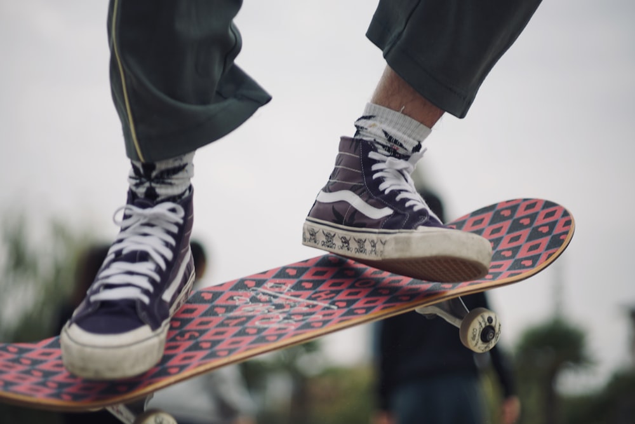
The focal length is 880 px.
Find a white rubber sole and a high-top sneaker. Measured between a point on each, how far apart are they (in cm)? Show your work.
White rubber sole: at (406, 250), depth ≈ 123.3 cm
High-top sneaker: at (133, 292), depth ≈ 112.7 cm
Gap across the image ≈ 36.6 cm
Depth gap = 123.3 − 112.7 = 10.6 cm
Straight-line distance = √(gap across the image² + depth gap²) = √(36.6² + 10.6²) = 38.1 cm
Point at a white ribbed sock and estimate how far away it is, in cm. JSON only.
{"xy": [391, 130], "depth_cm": 134.5}
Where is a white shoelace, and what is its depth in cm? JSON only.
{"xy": [138, 239], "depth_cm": 118.5}
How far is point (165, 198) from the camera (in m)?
1.219
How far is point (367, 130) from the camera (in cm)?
136.7
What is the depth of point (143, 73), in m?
1.145
